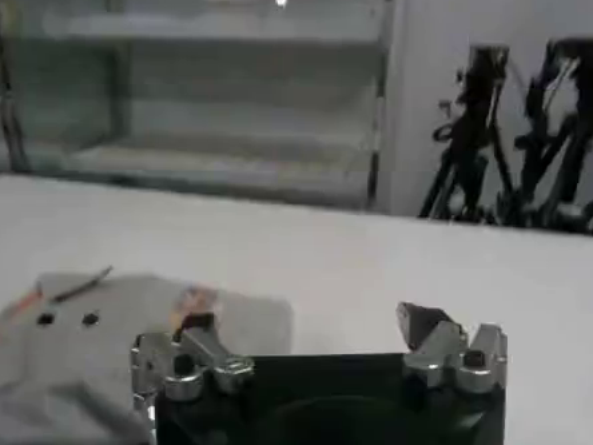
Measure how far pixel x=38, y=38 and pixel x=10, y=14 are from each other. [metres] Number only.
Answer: 0.080
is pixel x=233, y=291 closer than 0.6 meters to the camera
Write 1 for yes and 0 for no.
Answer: 1
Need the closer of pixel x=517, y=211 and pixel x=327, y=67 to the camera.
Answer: pixel x=517, y=211
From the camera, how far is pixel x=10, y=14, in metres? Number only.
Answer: 1.097
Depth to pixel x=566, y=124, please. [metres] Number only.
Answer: 1.073
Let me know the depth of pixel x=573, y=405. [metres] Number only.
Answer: 0.330
